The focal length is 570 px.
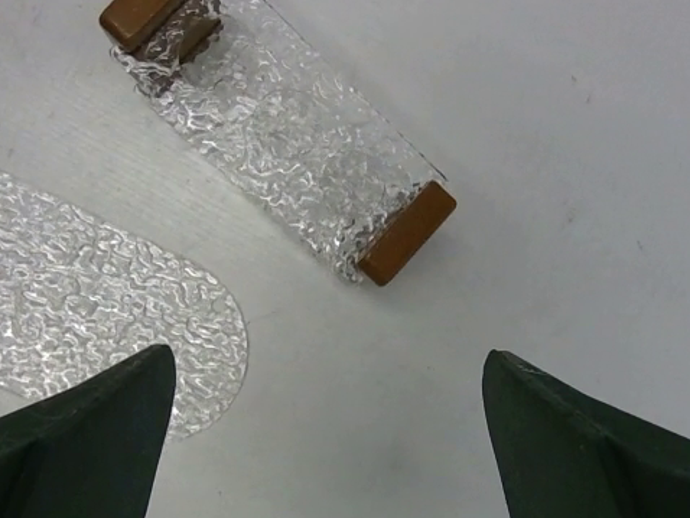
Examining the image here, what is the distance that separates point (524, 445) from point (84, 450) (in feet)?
0.279

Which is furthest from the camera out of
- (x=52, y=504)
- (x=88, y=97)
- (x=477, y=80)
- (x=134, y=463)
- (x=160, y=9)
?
(x=477, y=80)

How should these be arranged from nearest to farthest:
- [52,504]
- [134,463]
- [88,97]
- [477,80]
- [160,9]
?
[52,504], [134,463], [160,9], [88,97], [477,80]

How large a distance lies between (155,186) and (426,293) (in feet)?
0.597

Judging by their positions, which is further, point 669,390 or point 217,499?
point 669,390

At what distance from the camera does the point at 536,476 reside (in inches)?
4.31

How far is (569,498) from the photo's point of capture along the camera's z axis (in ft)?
0.307

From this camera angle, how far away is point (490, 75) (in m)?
0.375

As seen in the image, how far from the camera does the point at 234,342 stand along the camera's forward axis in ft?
1.150

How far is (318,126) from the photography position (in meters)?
0.357

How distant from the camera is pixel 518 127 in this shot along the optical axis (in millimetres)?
376

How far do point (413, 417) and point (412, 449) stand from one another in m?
0.021

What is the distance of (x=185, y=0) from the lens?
0.937 ft

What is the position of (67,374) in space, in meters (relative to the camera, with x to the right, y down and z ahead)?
(-0.169, 0.070, 0.338)

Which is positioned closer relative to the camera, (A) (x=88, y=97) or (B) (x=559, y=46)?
(A) (x=88, y=97)

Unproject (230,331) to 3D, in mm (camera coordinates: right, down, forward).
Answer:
(-71, 45, 351)

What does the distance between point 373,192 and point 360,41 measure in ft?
0.315

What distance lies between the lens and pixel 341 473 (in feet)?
1.170

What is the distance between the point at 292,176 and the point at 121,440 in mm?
262

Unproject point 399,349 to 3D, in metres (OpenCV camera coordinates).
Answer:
(0.035, 0.059, 0.363)

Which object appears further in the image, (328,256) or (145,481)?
(328,256)

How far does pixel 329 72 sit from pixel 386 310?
0.491 ft

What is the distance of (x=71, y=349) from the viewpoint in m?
0.339
